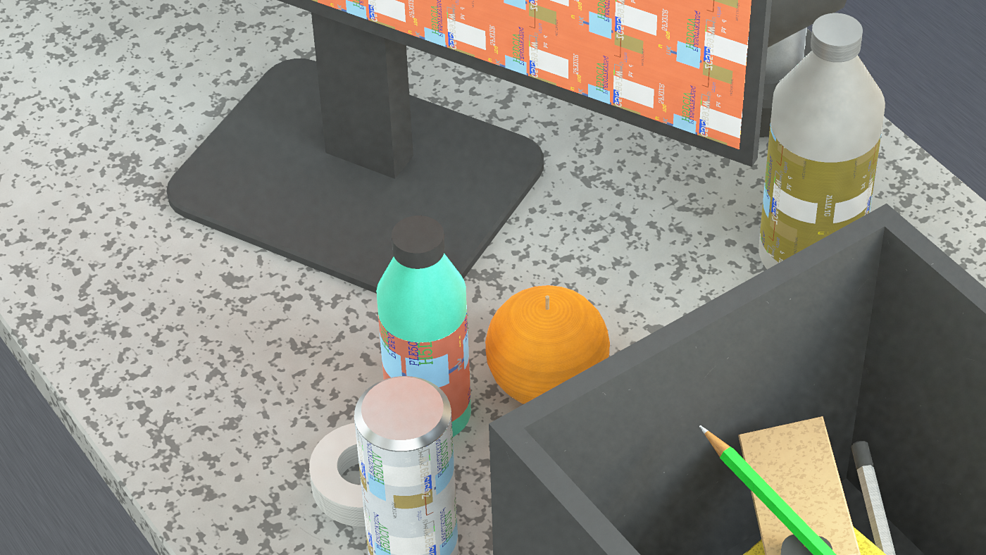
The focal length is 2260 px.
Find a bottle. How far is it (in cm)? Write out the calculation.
Position in the image: (820, 143)
Endpoints: (769, 137), (878, 148)
Apparent size = √((878 - 769)² + (148 - 137)²) = 110 px
True size ≈ 6.7 cm
Depth = focal length × true size / apparent size = 2260 × 6.7 / 110 = 137.7 cm
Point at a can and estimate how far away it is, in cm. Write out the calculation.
Position in the image: (407, 468)
Endpoints: (359, 469), (454, 464)
Apparent size = √((454 - 359)² + (469 - 464)²) = 95 px
True size ≈ 5.3 cm
Depth = focal length × true size / apparent size = 2260 × 5.3 / 95 = 126.1 cm
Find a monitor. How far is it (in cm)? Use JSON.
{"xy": [444, 159], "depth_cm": 154.5}
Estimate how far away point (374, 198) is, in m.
1.520
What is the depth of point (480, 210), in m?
1.511
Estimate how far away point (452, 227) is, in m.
1.501
